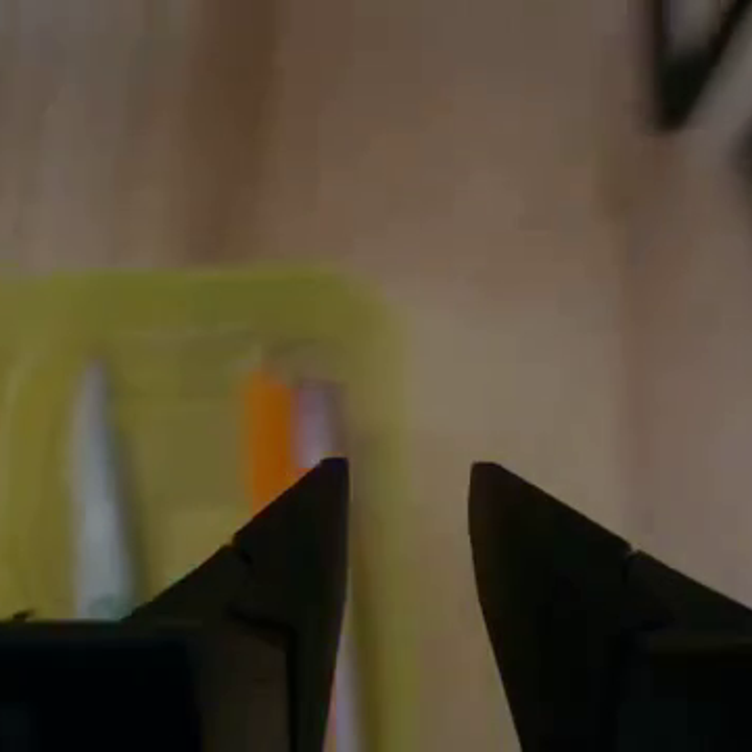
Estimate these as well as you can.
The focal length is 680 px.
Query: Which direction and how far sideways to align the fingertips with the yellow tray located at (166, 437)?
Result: 6.5 cm to the left
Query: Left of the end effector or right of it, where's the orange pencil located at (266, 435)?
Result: left
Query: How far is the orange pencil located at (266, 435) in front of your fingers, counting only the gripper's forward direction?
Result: 7.4 cm
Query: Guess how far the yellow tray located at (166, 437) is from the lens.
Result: 19.4 cm
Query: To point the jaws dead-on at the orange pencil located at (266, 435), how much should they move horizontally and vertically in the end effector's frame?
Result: 3.6 cm to the left and 2.2 cm down
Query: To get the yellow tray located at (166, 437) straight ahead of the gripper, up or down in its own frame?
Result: down
